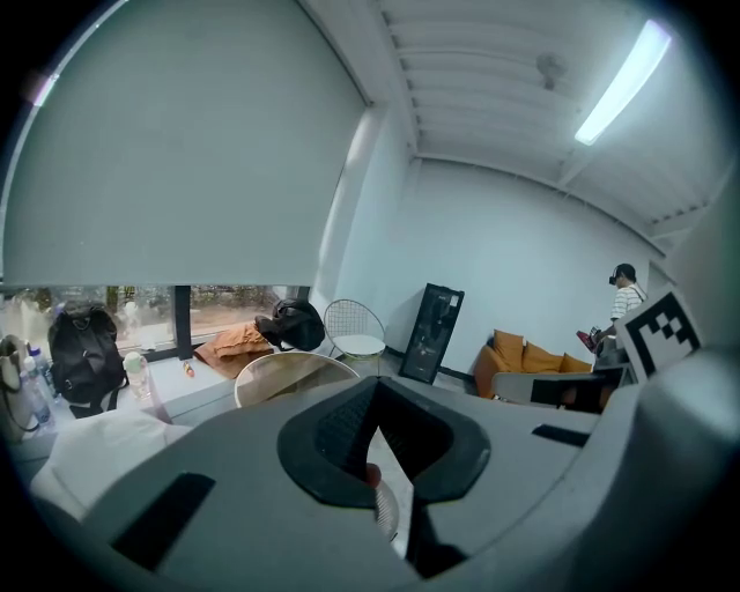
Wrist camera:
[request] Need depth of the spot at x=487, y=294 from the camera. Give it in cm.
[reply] About 180.7cm from the camera.
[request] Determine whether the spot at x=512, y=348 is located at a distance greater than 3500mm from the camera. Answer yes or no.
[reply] no
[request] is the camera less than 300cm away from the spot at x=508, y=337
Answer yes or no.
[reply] yes
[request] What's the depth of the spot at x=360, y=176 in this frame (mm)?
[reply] About 1201mm from the camera.
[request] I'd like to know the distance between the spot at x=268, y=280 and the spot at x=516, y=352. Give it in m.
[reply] Just about 2.397m.
